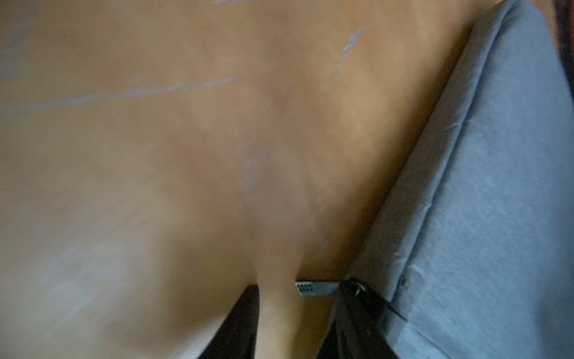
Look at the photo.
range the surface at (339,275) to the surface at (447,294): 5.5 centimetres.
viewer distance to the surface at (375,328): 6.8 centimetres.
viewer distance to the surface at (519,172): 12.9 centimetres.
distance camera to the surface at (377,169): 12.8 centimetres.
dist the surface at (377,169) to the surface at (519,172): 9.3 centimetres.
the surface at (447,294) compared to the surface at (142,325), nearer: The surface at (142,325).
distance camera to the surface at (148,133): 7.9 centimetres.
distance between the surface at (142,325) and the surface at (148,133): 7.1 centimetres.
